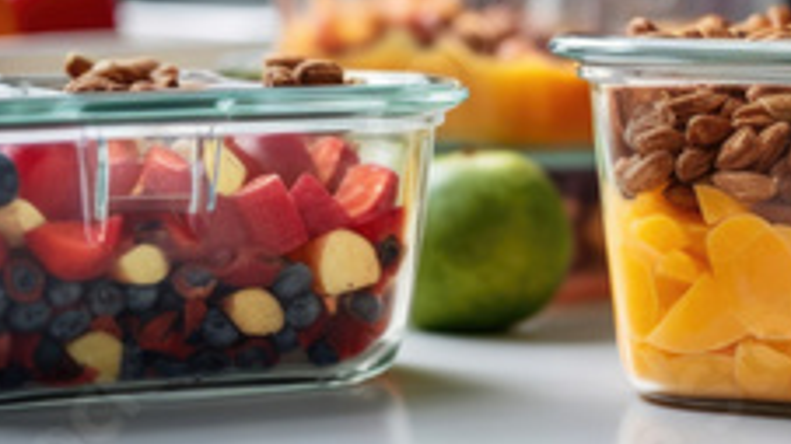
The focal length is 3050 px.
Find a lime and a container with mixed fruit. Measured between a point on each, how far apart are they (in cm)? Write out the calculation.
Lime: at (488, 242), depth ≈ 93.2 cm
Container with mixed fruit: at (113, 228), depth ≈ 80.9 cm
Gap in the image plane ≈ 9.7 cm
Depth gap = 93.2 − 80.9 = 12.3 cm
Total distance = √(gap in the image plane² + depth gap²) = √(9.7² + 12.3²) = 15.7 cm
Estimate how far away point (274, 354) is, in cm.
83.8
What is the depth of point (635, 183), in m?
0.822
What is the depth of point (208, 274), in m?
0.819
